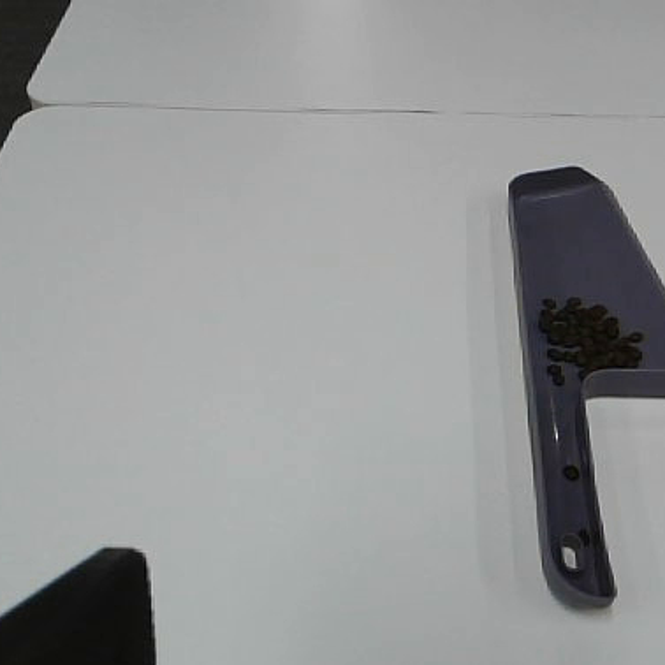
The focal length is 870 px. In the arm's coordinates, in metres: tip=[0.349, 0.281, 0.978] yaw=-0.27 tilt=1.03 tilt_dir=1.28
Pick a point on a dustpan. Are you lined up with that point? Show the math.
Dustpan: at (584, 291)
Going straight down, the gripper lands: below the image
Error right in the image ≈ 0.101 m
Error up in the image ≈ 0.335 m
Image right, in the arm's axes = (cos(yaw), sin(yaw)) = (cos(-0.27), sin(-0.27)) = (0.964, -0.267)
Image up, in the arm's axes = (-sin(yaw), cos(yaw)) = (0.267, 0.964)
Move = error right × image right + error up × image up = 0.101 × (0.964, -0.267) + 0.335 × (0.267, 0.964) = (0.187, 0.296) m
Target = tip + move = (0.349, 0.281) + (0.187, 0.296) = (0.536, 0.577) m
Distance to move = √(0.187² + 0.296²) = 0.350 m
Lined up (within 0.02 m)? 0.350 ≥ 0.02, so no
